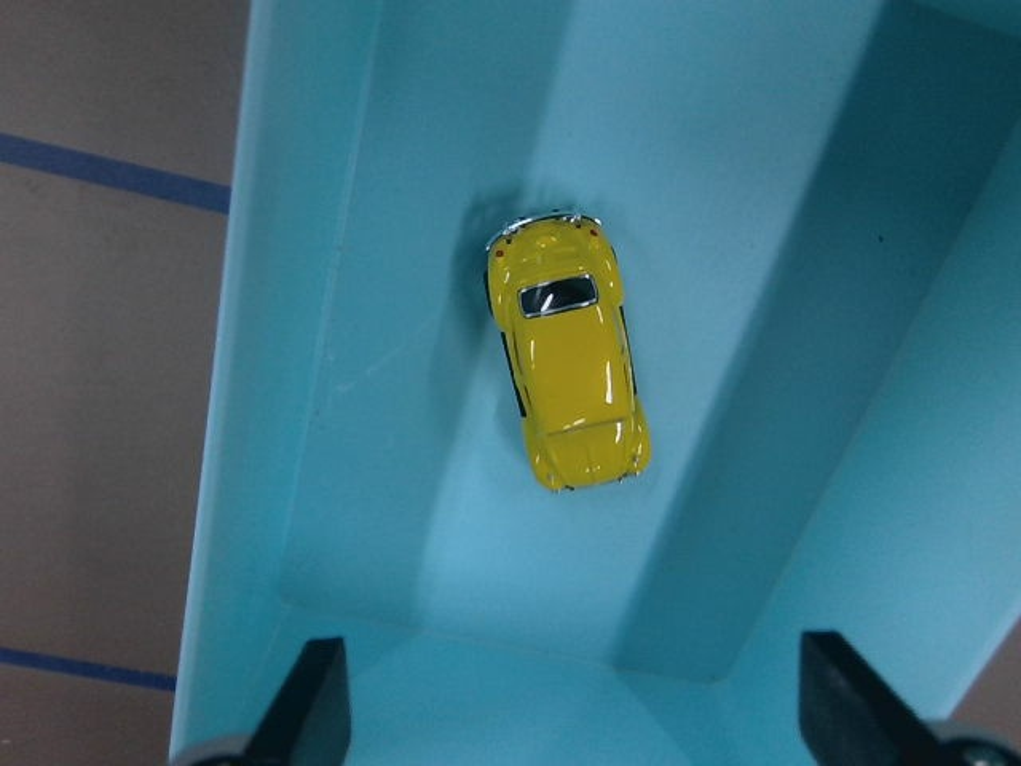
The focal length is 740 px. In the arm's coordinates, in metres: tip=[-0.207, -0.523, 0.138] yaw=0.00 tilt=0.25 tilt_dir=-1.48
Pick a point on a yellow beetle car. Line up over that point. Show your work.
Yellow beetle car: at (554, 294)
Where the gripper would land: (538, 436)
Gap right in the picture: about 0.005 m
Gap up in the picture: about 0.051 m
Picture right, in the arm's axes = (cos(yaw), sin(yaw)) = (cos(0.00), sin(0.00)) = (1.000, 0.000)
Picture up, in the arm's axes = (-sin(yaw), cos(yaw)) = (0.000, 1.000)
Move = gap right * picture right + gap up * picture up = 0.005 * (1.000, 0.000) + 0.051 * (0.000, 1.000) = (0.005, 0.051) m
Goal = tip + move = (-0.207, -0.523) + (0.005, 0.051) = (-0.202, -0.472) m
Length of the move = sqrt(0.005^2 + 0.051^2) = 0.051 m
Lined up to begin with (within 0.02 m)? 0.051 >= 0.02, so no
